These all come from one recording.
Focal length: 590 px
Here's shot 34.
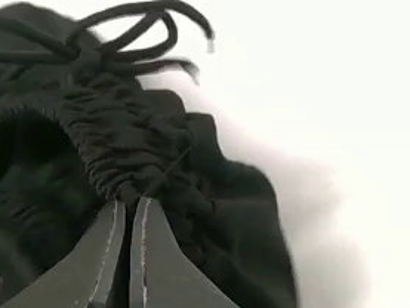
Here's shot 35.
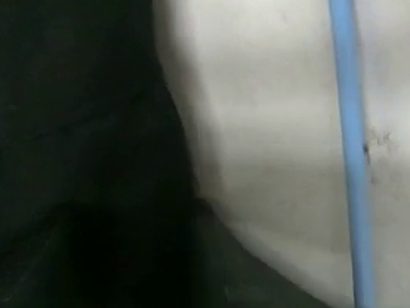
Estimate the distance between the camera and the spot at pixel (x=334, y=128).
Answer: 12.2 centimeters
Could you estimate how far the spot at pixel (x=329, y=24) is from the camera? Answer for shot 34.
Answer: 38.1 centimeters
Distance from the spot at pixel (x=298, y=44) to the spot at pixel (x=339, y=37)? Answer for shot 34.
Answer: 2.6 centimeters
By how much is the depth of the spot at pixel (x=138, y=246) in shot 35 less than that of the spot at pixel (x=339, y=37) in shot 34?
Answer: 24.7 centimeters
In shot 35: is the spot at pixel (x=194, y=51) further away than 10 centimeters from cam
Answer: yep
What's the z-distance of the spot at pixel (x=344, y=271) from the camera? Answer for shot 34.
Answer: 37.6 centimeters
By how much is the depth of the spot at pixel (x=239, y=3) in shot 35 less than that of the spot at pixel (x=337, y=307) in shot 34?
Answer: 25.2 centimeters
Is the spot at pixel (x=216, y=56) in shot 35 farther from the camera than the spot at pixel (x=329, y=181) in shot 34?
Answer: nope
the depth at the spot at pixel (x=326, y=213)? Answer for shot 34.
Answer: 38.3 centimeters
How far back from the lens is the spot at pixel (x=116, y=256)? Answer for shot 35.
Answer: 13.3 centimeters
